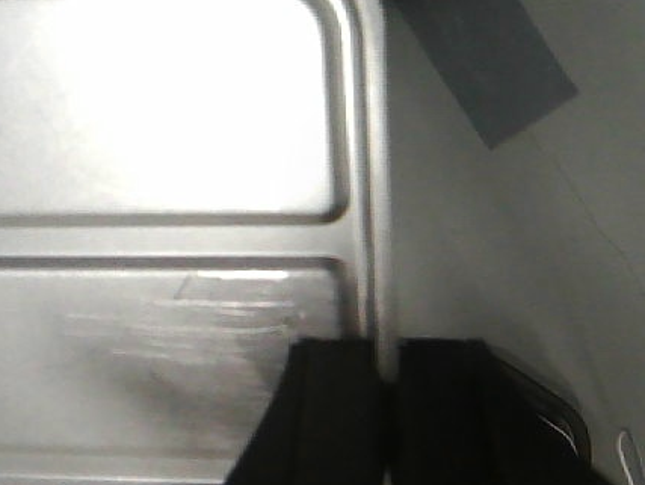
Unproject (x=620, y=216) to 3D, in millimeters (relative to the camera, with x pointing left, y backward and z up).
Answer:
(-366, -897, 31)

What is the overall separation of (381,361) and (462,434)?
0.062ft

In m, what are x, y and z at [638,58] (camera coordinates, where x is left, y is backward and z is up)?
(-0.387, -0.883, 0.226)

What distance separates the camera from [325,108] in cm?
11.6

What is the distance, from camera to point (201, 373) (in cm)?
13.7

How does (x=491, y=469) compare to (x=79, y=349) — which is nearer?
(x=491, y=469)

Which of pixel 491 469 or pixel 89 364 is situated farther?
pixel 89 364

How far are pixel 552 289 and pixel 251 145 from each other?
33.55 inches

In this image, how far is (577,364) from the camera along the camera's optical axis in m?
0.914

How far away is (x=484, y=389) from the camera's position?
96mm

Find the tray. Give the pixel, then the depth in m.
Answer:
(123, 80), 0.118 m

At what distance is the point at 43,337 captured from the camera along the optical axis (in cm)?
13.8

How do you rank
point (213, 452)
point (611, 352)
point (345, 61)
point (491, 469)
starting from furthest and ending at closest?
point (611, 352), point (213, 452), point (345, 61), point (491, 469)

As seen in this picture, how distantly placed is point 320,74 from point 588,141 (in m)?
0.854

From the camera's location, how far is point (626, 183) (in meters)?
0.892

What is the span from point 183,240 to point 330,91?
0.035 metres

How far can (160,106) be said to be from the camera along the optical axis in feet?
0.389

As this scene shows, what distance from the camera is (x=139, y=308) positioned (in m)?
0.132
